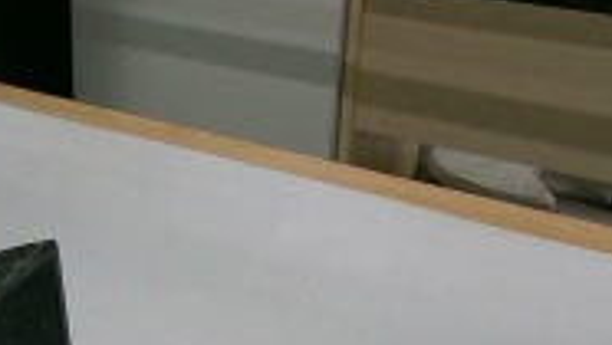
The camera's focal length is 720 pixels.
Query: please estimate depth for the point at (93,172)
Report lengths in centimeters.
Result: 46.6 centimeters
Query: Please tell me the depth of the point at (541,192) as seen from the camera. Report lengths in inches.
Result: 75.8 inches
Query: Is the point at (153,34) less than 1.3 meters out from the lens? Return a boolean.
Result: False
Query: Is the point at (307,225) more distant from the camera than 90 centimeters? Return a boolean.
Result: False
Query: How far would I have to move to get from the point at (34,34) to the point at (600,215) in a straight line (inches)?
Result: 61.7 inches
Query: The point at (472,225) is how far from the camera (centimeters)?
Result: 42.8 centimeters
